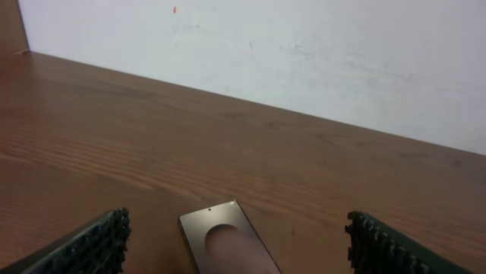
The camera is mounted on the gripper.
What left/right and up/down correction puts the phone located at x=228, y=251 dead ahead of the jaws?
=> left 1.6 cm / down 14.9 cm
From the camera, how far is the phone located at x=228, y=251?
=> ~25.9 cm
